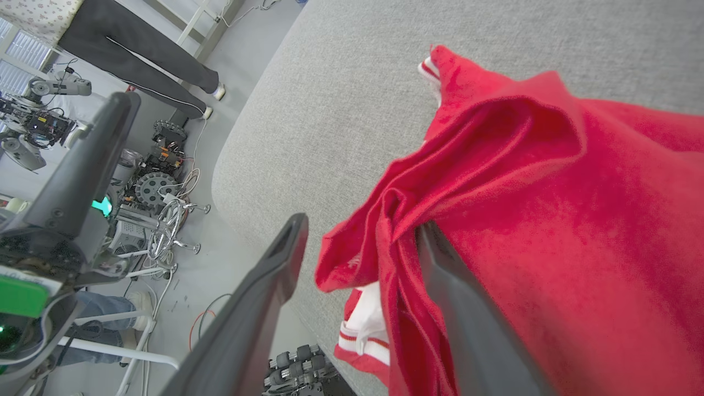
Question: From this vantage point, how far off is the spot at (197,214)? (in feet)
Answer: 5.6 ft.

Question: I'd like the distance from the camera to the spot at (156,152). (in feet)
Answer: 6.4 ft.

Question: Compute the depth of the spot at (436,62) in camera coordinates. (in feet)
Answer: 0.4 ft.

